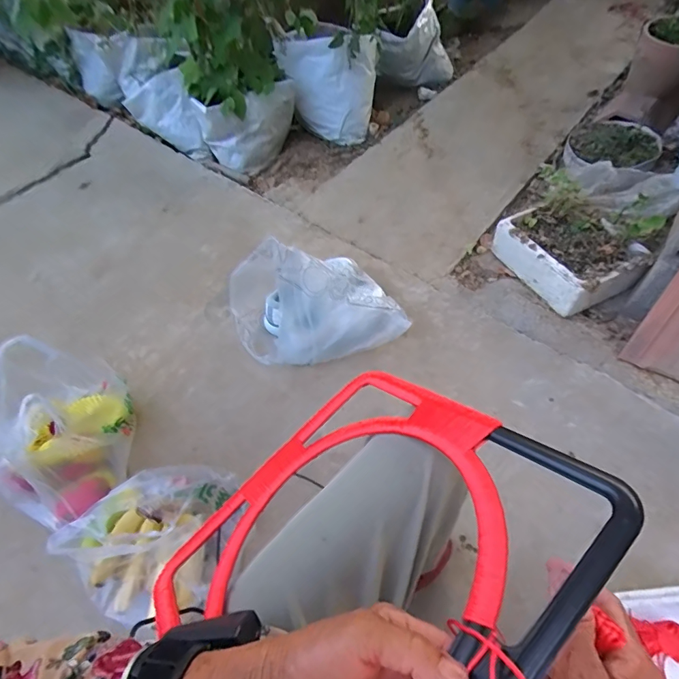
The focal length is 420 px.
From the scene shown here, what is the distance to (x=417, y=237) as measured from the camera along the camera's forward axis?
124.6 centimetres

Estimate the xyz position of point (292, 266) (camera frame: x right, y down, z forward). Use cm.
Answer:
(-9.4, -14.6, 84.3)

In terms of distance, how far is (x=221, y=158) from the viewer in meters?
1.55

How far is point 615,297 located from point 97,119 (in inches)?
96.72

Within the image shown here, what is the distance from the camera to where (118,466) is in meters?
0.85

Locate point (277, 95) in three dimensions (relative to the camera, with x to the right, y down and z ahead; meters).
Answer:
(-0.197, -0.782, 1.340)

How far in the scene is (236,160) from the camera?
4.979ft

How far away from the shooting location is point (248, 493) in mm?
470

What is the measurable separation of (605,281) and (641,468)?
0.43 m

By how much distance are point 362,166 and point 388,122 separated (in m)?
0.30

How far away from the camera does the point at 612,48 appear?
182.1 centimetres

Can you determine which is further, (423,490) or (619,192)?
(619,192)

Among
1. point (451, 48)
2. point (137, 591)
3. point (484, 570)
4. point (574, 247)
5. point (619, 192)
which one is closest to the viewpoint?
point (484, 570)

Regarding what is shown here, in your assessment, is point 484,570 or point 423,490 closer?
point 484,570

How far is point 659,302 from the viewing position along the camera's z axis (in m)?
0.92

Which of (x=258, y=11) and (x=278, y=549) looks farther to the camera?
(x=258, y=11)

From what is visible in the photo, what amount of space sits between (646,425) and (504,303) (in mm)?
414

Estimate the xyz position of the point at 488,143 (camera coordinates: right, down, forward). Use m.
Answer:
(0.524, -0.690, 1.474)

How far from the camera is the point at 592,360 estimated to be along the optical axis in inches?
38.92

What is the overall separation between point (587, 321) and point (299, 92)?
3.919ft

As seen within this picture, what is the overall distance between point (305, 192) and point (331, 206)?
4.70 inches

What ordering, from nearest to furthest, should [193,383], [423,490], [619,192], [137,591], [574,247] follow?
[423,490], [137,591], [193,383], [574,247], [619,192]

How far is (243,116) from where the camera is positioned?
1.37 m
